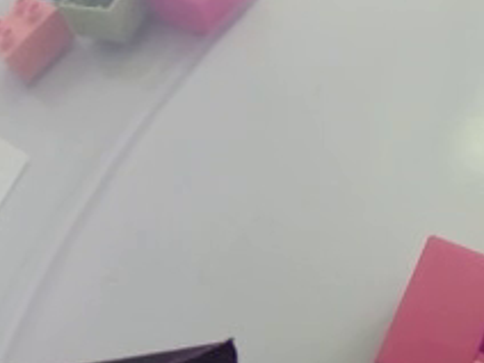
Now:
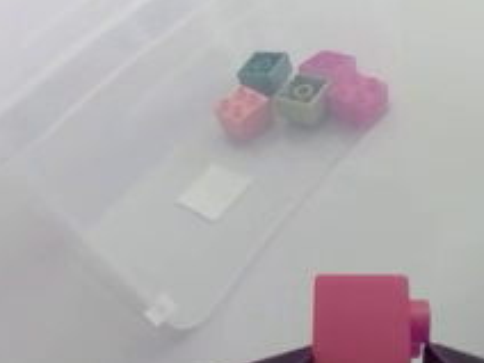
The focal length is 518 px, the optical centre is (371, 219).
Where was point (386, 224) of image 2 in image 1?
[243, 240]
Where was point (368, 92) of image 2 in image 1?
out of view
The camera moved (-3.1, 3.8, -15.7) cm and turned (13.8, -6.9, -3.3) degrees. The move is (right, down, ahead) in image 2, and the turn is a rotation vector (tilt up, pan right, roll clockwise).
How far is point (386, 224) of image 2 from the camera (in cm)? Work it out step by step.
In image 1: (243, 240)
Lens distortion: small
With the camera's turn undone = (243, 240) rotated by (-13.8, 6.9, 3.3) degrees = (300, 361)
Shift in y = 361 - 224 = 137 px
Pixels from centre = 361 - 219 = 142 px
Depth = (focal length · move down - pixels from centre · move ahead) / shift = (518 · 3.8 - 142 · (-15.7)) / 137 = (1968.4 - (-2229.4)) / 137 = 4197.8 / 137 = 30.6 cm
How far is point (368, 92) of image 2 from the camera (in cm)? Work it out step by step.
In image 1: out of view, so can't triangulate
Estimated depth ≈ 33.9 cm
